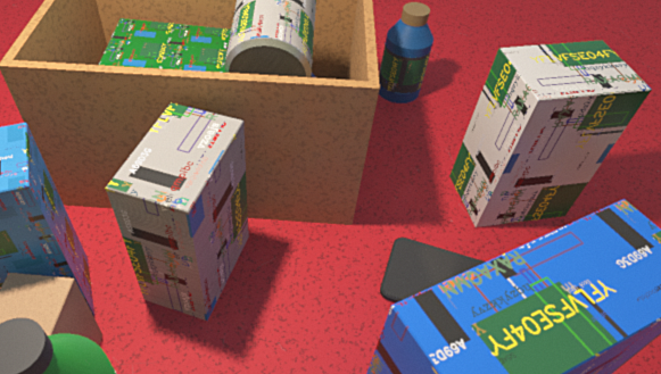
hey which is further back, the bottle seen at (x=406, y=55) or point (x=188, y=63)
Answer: the bottle seen at (x=406, y=55)
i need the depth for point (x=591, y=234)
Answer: around 27.5 centimetres
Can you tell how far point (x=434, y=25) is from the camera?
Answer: around 81.0 centimetres
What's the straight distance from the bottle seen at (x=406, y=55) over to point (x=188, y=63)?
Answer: around 26.1 centimetres
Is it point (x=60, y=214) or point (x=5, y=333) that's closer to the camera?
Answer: point (x=5, y=333)
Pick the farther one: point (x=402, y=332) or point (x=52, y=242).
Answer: point (x=52, y=242)
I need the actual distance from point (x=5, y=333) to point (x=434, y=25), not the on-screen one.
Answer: around 72.3 centimetres
